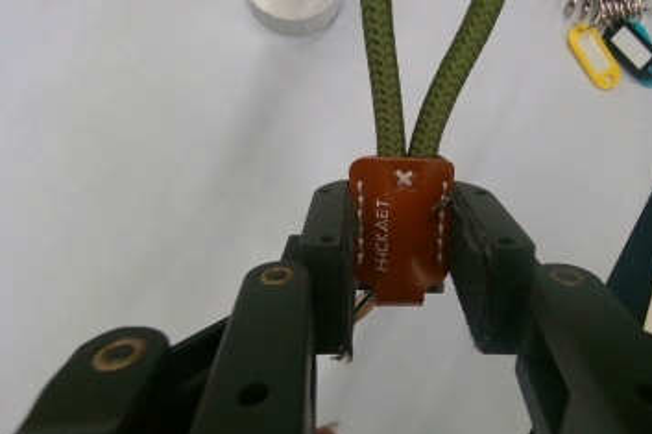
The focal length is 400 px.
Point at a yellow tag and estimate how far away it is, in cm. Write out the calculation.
Pixel: (586, 41)
Edge pixels: (575, 26), (612, 86)
Size in the image = √((612 - 575)² + (86 - 26)²) = 70 px
True size ≈ 4.6 cm
Distance = focal length · true size / size in the image = 400 · 4.6 / 70 = 26.3 cm
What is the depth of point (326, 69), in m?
0.245
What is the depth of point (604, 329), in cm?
6.2
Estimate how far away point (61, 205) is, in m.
0.219
